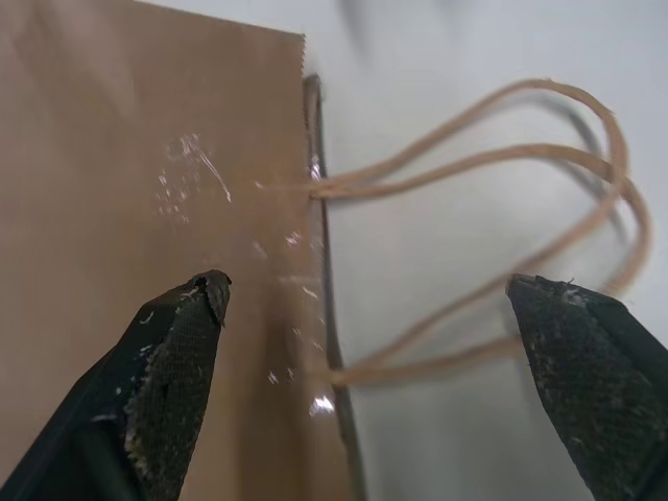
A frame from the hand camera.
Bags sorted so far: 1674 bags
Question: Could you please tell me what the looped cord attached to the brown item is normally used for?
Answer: A looped cord like this normally serves as a handle for holding or carrying the item it is attached to.

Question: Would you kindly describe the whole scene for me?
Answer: A brown, paper-like item with a creased, shiny surface lies on a pale surface. A thin, light brown cord extends from its edge in loops. Two dark, textured gripper fingers reach in from the lower left and lower right.

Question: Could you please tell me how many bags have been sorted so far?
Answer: So far, 1674 bags have been sorted.

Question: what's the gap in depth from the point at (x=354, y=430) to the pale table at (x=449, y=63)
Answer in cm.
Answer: 3.4 cm.

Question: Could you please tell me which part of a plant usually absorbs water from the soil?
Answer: The roots usually absorb water from the soil.

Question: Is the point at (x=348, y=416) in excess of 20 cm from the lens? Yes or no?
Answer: No.

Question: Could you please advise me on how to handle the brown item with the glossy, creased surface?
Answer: Please grip it gently and avoid sharp pulls, as its thin-looking material could crease further or tear.

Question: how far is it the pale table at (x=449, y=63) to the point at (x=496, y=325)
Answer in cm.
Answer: 9.7 cm.

